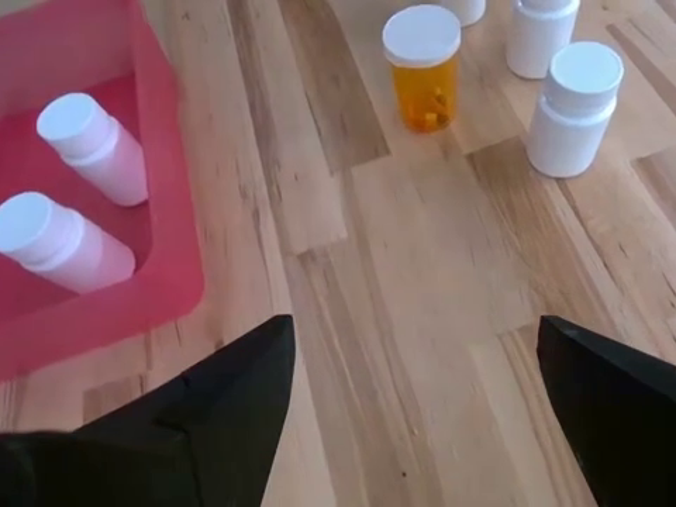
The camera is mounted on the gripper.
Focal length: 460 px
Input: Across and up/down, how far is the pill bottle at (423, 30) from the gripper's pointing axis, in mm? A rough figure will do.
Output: Right 14mm, up 85mm.
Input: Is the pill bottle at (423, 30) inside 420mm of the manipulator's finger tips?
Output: Yes.
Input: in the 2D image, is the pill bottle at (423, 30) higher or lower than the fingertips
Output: Higher.
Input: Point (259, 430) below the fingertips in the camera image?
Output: Yes.
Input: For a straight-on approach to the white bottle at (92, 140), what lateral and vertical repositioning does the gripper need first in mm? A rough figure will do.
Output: Left 182mm, up 25mm.
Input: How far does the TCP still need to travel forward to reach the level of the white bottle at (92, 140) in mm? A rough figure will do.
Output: 179mm.
